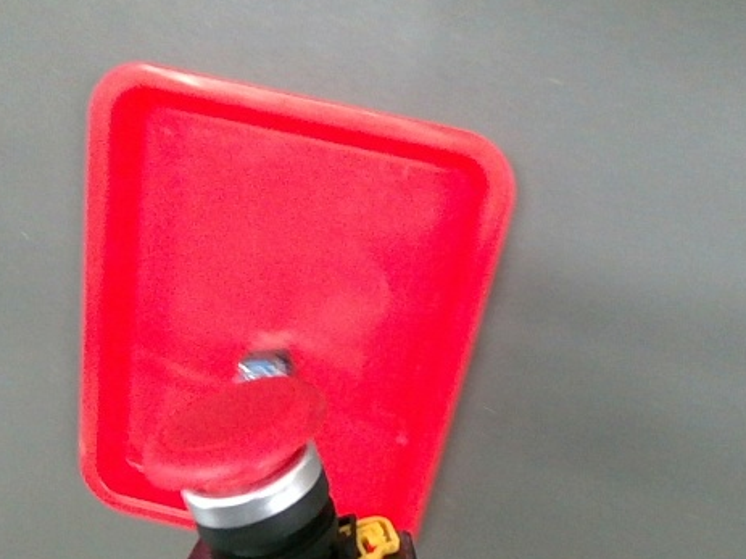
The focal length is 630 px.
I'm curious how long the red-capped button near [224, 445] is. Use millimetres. 41 millimetres.
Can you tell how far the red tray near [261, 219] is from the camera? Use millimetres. That's 421 millimetres.
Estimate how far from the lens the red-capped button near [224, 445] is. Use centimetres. The red-capped button near [224, 445] sits about 12.7 centimetres away.
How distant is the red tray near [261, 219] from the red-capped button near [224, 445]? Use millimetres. That's roughly 316 millimetres.
